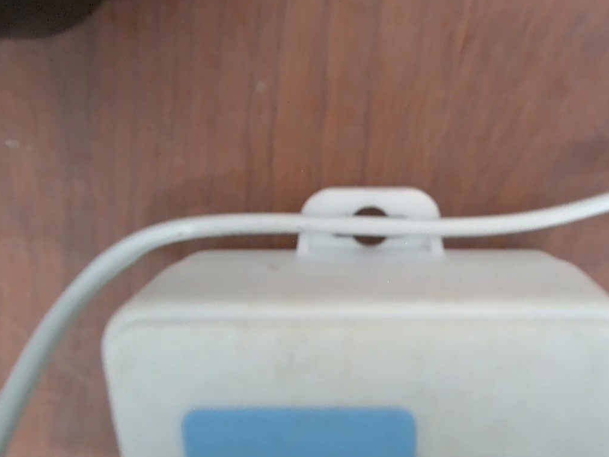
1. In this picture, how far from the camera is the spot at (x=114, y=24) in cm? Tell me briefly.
The z-distance from the camera to the spot at (x=114, y=24) is 7.9 centimeters.
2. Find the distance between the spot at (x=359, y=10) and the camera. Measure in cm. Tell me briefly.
Looking through the camera, the spot at (x=359, y=10) is about 7.0 centimeters away.
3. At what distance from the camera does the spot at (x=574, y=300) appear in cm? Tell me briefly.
The z-distance from the camera to the spot at (x=574, y=300) is 5.6 centimeters.
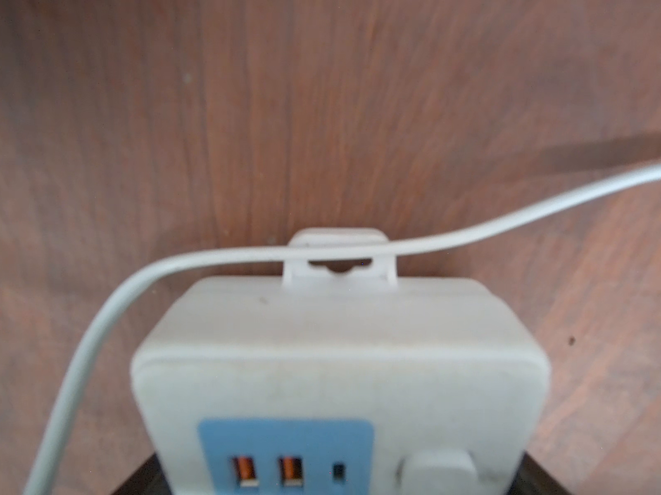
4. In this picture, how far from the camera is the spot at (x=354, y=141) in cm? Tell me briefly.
The z-distance from the camera to the spot at (x=354, y=141) is 6.0 centimeters.
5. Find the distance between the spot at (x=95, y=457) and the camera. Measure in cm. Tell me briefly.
Looking through the camera, the spot at (x=95, y=457) is about 10.7 centimeters away.
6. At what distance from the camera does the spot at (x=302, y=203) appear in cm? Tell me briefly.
The z-distance from the camera to the spot at (x=302, y=203) is 6.6 centimeters.
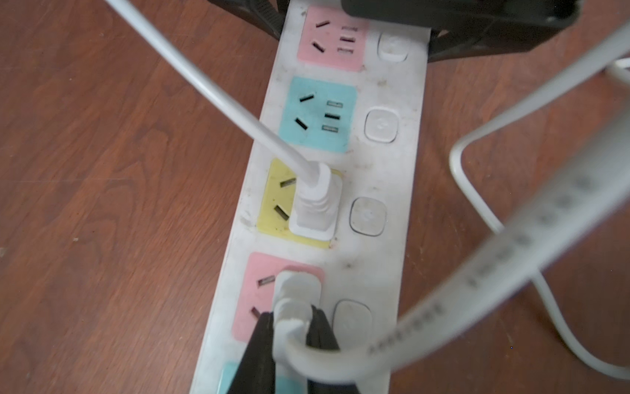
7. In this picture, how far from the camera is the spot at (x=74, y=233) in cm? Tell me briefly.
The z-distance from the camera to the spot at (x=74, y=233) is 13.5 centimeters.
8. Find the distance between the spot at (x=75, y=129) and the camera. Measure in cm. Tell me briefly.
Looking through the camera, the spot at (x=75, y=129) is about 14.6 centimeters away.
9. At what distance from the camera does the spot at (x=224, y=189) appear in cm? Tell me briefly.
The z-distance from the camera to the spot at (x=224, y=189) is 14.2 centimeters.
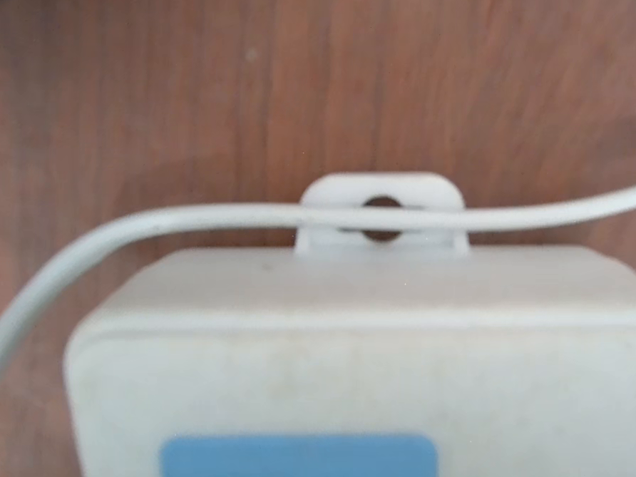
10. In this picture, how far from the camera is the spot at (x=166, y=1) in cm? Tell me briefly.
The z-distance from the camera to the spot at (x=166, y=1) is 7.4 centimeters.
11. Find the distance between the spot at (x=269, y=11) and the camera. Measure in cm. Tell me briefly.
Looking through the camera, the spot at (x=269, y=11) is about 7.2 centimeters away.
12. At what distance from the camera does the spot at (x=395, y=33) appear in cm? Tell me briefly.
The z-distance from the camera to the spot at (x=395, y=33) is 7.0 centimeters.
